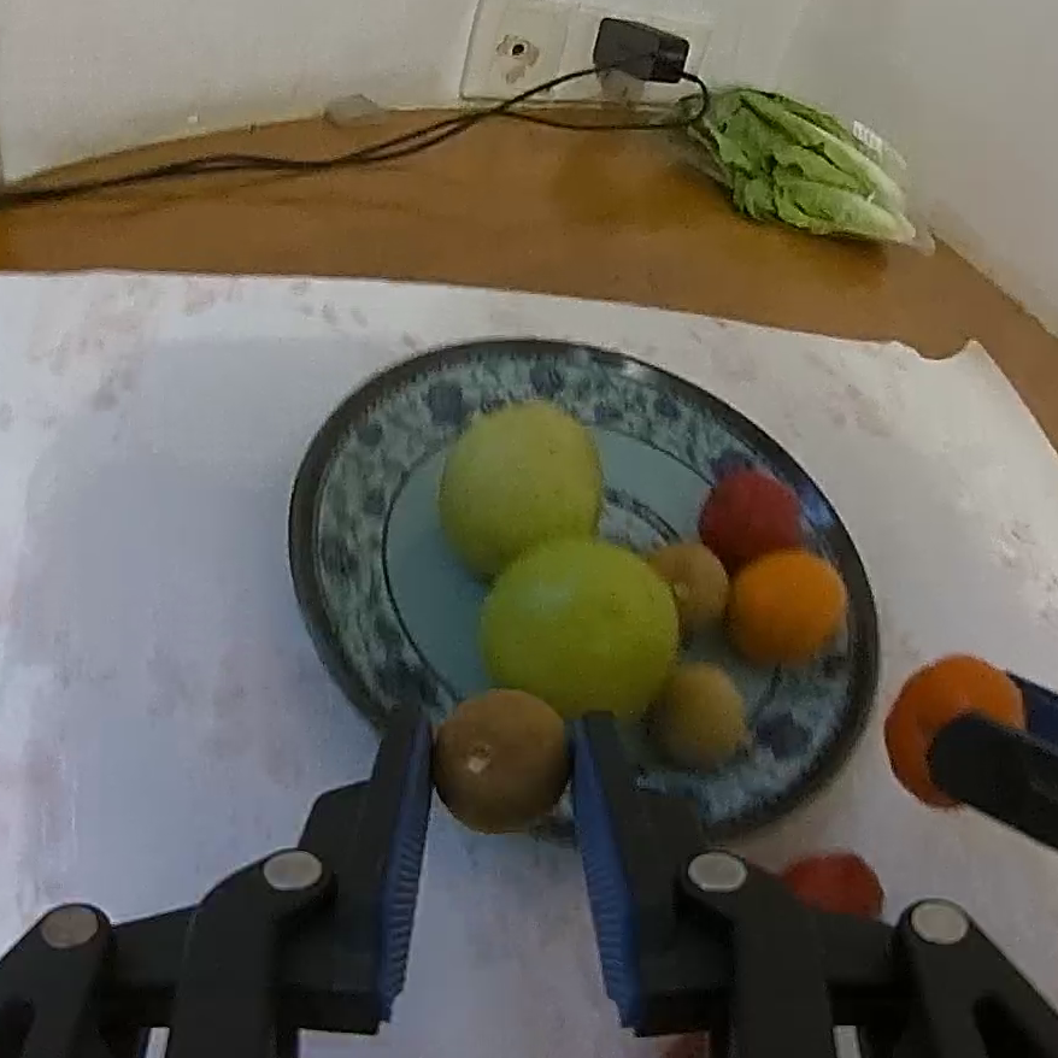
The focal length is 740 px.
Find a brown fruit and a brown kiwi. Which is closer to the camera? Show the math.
Brown fruit: at (701, 709), depth ≈ 16.7 cm
Brown kiwi: at (500, 758), depth ≈ 11.3 cm
Comparison: 11.3 < 16.7
Closer to the camera: brown kiwi
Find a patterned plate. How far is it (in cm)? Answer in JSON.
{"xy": [387, 594], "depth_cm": 18.9}
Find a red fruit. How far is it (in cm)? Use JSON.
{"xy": [748, 518], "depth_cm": 20.7}
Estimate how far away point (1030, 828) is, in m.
0.107
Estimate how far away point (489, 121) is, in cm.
47.1
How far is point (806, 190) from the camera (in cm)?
45.9
